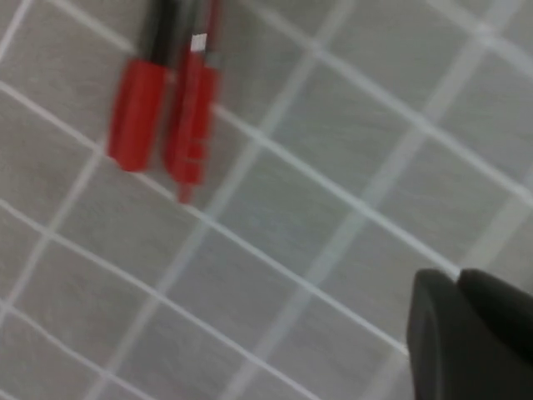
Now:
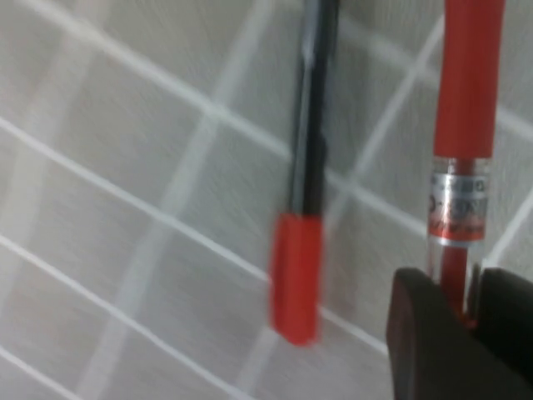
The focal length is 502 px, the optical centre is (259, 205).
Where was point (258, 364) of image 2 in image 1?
[61, 216]
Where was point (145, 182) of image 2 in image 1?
out of view
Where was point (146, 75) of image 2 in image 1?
out of view
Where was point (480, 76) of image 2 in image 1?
out of view
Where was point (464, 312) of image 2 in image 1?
on the gripper
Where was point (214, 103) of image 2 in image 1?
out of view
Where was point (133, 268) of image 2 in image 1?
out of view
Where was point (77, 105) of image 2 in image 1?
out of view
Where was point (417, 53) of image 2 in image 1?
out of view
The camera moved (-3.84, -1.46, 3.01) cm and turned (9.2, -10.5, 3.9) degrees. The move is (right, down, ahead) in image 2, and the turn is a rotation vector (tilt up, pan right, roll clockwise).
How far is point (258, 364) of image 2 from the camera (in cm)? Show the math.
Match in image 1: (61, 216)
Lens distortion: small
Corrected for the turn = (61, 216) rotated by (-9.2, 10.5, -3.9) degrees = (163, 305)
Disparity in x = 163 - 258 = -95 px
Pixels from centre = 163 - 259 = -96 px
Depth = (focal length × move right - pixels from centre × move ahead) / disparity = (502 × (-3.84) - (-96) × 3.01) / (-95) = (-1927.68 - (-288.96)) / (-95) = -1638.72 / (-95) = 17.2 cm
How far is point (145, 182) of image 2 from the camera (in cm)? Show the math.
Match in image 1: out of view, so can't triangulate
Depth ≈ 16.8 cm
